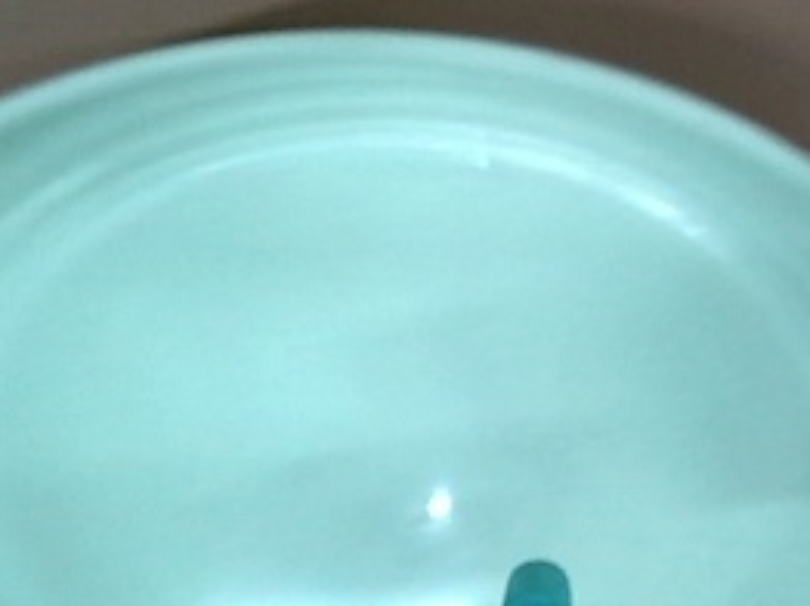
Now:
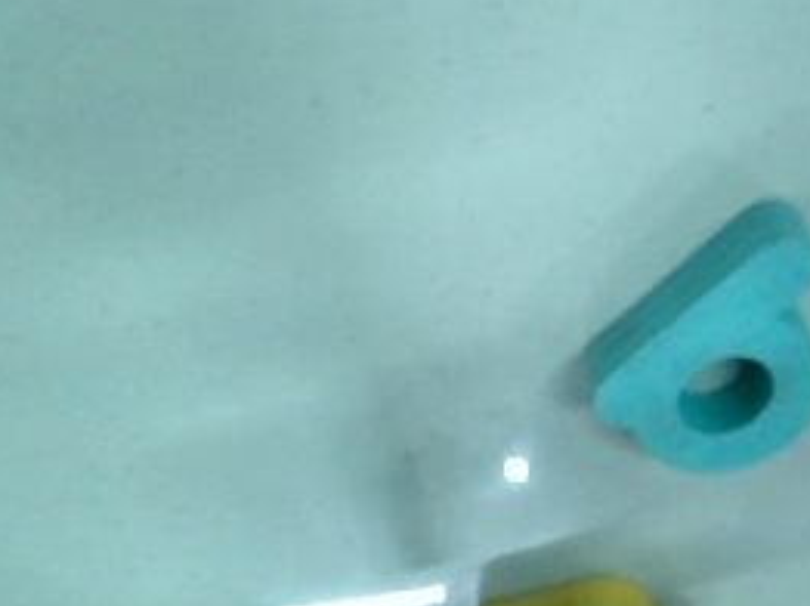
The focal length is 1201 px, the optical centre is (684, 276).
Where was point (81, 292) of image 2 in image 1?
[211, 441]
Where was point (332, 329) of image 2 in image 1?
[374, 477]
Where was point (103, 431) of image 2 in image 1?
[205, 530]
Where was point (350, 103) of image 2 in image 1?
[411, 343]
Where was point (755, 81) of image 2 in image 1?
[674, 351]
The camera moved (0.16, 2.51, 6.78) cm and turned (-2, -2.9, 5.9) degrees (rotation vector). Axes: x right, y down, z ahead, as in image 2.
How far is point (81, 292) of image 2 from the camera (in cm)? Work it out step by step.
Same point in image 1: (211, 441)
Lens distortion: small
With the camera's turn undone = (211, 441) rotated by (2, 2.9, -5.9) degrees = (299, 439)
Shift in x = 299 - 81 = 218 px
Pixels from centre = 299 - 684 = -385 px
Depth = (focal length * move right - pixels from centre * move ahead) / shift = (1201 * 0.16 - (-385) * 6.78) / 218 = (192.16 - (-2610.3)) / 218 = 2802.46 / 218 = 12.9 cm
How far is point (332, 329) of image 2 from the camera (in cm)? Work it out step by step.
Same point in image 1: (374, 477)
Lens distortion: small
With the camera's turn undone = (374, 477) rotated by (2, 2.9, -5.9) degrees = (459, 459)
Shift in y = 459 - 329 = 130 px
Pixels from centre = 459 - 276 = 183 px
Depth = (focal length * move down - pixels from centre * move ahead) / shift = (1201 * 2.51 - 183 * 6.78) / 130 = (3014.51 - 1240.74) / 130 = 1773.77 / 130 = 13.6 cm
